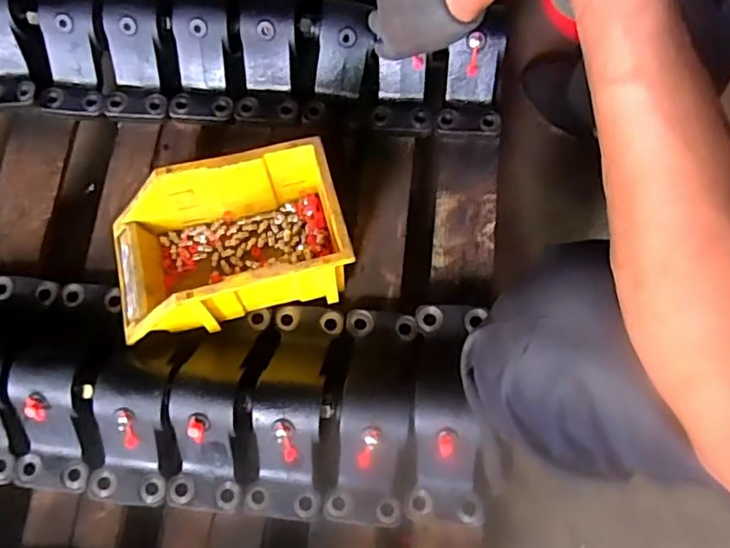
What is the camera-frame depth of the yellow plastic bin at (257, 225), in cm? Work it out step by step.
Opposite edges: (116, 267), (344, 220)
Actual size across the line of sight ≈ 25.2 cm
Size in pixels = √((344 − 116)² + (267 − 220)²) = 233 px
Focal length ≈ 610 px
Distance from the camera = focal length × actual size / size in pixels = 610 × 25.2 / 233 = 66.0 cm
